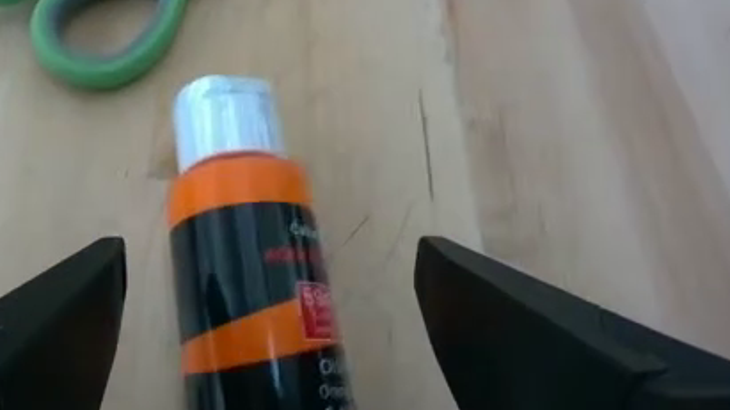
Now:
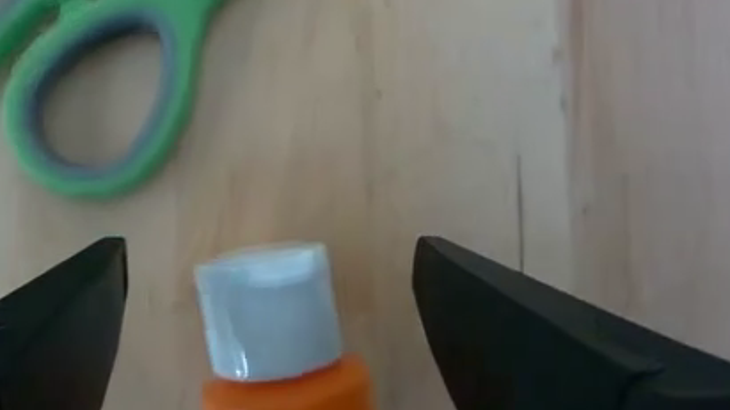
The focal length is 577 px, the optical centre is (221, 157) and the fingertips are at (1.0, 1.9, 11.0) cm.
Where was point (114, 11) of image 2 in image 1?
out of view
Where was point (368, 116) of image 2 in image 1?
[308, 54]
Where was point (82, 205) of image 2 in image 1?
[80, 95]
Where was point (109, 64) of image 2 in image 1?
[117, 5]
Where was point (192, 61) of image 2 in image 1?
[180, 1]
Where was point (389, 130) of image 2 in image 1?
[324, 64]
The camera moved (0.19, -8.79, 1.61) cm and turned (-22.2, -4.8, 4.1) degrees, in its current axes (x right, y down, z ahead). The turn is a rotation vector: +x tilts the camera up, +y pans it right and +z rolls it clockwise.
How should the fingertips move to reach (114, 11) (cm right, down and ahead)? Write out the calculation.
In image 1: out of view, so can't triangulate
Depth by eye ~ 12.7 cm
Right of the camera = (x - centre x) * depth / focal length = (114 - 221) * 12.7 / 577 = -2.4 cm
Down from the camera = (y - centre y) * depth / focal length = (11 - 157) * 12.7 / 577 = -3.2 cm
Offset = (right, down, depth) - fingertips = (-2.4, -3.2, 12.7) - (1.0, 1.9, 11.0) = (-3.4, -5.1, 1.7) cm
Between the fingers? no
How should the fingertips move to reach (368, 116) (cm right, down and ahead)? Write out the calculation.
In image 1: (308, 54)
Lens distortion: small
Corrected for the turn = (308, 54) rotated by (22.2, 4.8, -4.1) degrees = (360, -222)
Parallax in y = -222 - 116 = -338 px
Pixels from centre = -222 - 157 = -379 px
Depth = (focal length * move down - pixels from centre * move ahead) / parallax = (577 * (-8.79) - (-379) * 1.61) / (-338) = (-5071.83 - (-610.19)) / (-338) = -4461.64 / (-338) = 13.2 cm
Right of the camera = (x - centre x) * depth / focal length = (368 - 221) * 13.2 / 577 = 3.4 cm
Down from the camera = (y - centre y) * depth / focal length = (116 - 157) * 13.2 / 577 = -0.9 cm
Offset = (right, down, depth) - fingertips = (3.4, -0.9, 13.2) - (1.0, 1.9, 11.0) = (2.4, -2.8, 2.2) cm
Between the fingers? no
